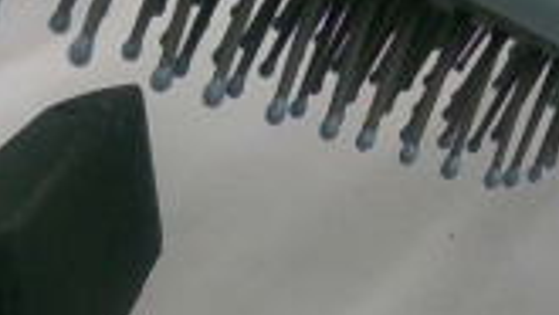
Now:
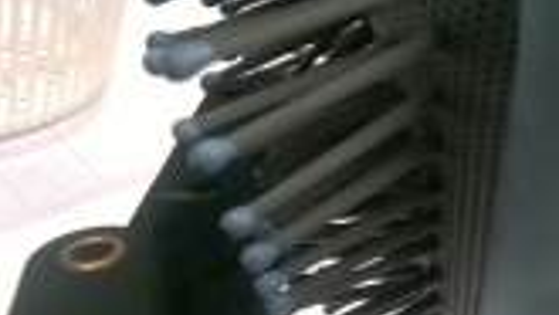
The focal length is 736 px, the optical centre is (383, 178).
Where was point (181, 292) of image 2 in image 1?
on the gripper
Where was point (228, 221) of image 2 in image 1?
moved
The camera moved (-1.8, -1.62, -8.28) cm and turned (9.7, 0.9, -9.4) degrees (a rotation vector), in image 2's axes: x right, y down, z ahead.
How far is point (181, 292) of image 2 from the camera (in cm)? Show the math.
Match in image 1: it moves with the camera, so can't triangulate
Depth by eye ≈ 8.4 cm
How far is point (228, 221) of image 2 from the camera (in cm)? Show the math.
Match in image 1: it moved, so can't triangulate
Depth by eye ≈ 7.4 cm
